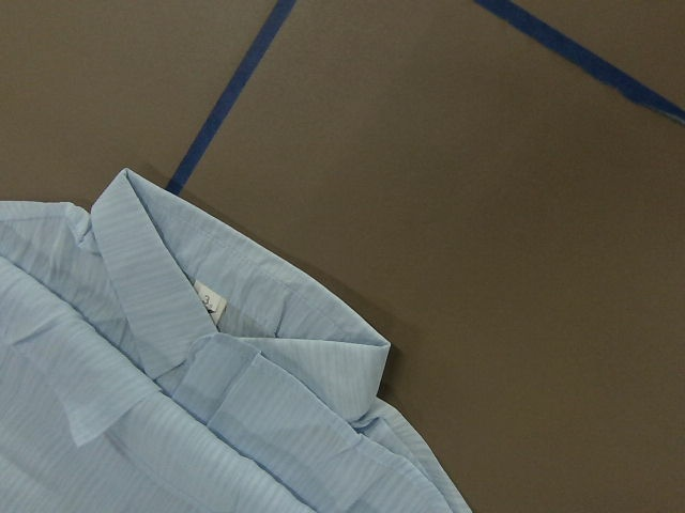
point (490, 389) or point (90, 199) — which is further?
point (90, 199)

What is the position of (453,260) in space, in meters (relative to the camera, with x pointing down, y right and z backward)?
(0.003, 0.062, -0.278)

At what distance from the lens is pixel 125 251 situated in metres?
0.317

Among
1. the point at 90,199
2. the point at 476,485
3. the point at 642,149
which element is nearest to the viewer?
the point at 642,149

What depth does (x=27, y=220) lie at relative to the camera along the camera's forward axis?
13.36 inches

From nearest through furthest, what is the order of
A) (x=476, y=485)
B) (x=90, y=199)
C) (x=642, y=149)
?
(x=642, y=149) < (x=476, y=485) < (x=90, y=199)

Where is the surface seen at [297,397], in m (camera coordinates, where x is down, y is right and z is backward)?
(0.087, -0.028, -0.301)

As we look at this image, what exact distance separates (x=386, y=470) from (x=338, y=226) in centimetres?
14.6

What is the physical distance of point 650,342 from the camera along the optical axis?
0.258 metres

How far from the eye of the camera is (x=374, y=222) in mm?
287

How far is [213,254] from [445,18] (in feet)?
0.631

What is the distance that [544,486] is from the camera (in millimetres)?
275

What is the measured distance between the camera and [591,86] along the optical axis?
25.8 centimetres

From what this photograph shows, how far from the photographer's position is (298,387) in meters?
0.300

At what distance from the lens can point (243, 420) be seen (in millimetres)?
313

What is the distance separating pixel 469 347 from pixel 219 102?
20.9cm

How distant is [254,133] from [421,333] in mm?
156

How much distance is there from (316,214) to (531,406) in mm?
163

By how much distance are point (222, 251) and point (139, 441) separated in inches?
5.61

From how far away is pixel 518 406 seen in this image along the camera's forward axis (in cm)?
27.5

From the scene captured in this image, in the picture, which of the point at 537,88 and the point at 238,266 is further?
the point at 238,266

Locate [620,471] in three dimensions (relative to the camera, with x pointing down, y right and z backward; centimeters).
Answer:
(11.7, 14.9, -26.5)
